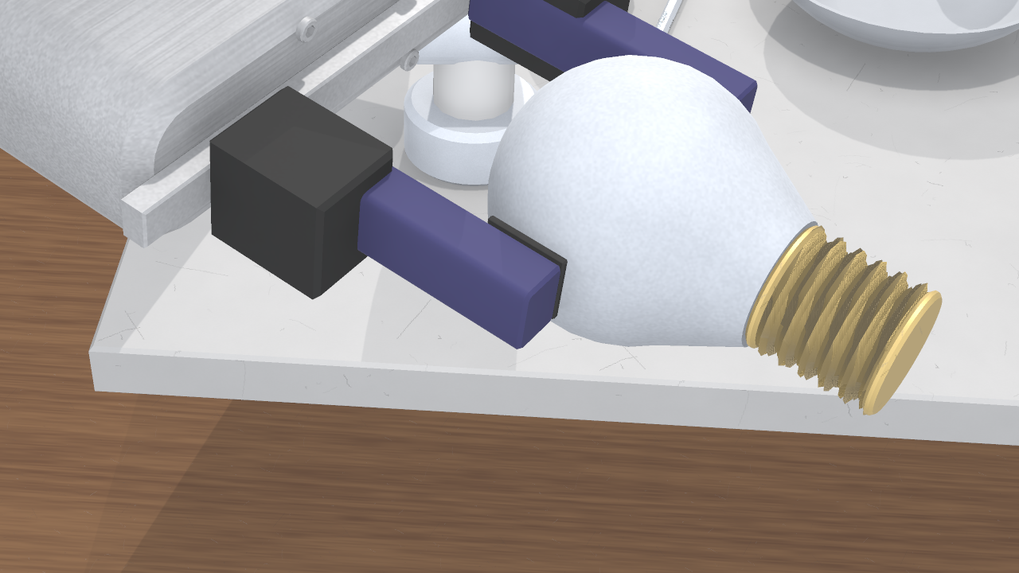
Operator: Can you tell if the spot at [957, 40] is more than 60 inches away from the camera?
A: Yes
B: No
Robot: B
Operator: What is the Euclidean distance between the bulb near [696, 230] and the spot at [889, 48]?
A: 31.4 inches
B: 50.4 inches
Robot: A
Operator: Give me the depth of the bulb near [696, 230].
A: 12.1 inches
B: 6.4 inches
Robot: A
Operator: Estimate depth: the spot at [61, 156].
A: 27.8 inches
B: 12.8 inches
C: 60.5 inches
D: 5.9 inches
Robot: B
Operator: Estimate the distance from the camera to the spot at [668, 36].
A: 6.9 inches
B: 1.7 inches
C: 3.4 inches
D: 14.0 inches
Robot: D
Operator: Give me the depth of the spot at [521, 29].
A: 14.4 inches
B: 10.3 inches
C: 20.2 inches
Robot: A
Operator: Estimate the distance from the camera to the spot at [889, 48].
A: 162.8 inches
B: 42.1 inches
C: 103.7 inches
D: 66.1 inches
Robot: B
